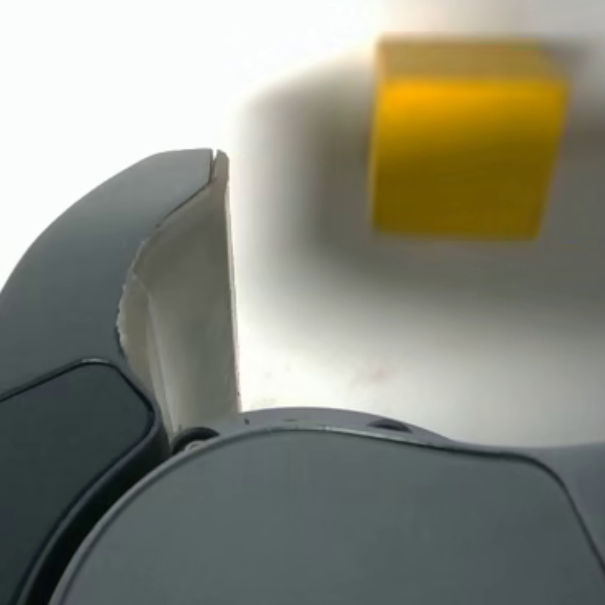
1. Does the width of the yellow cube exceed 1 in?
[a] Yes
[b] No
a
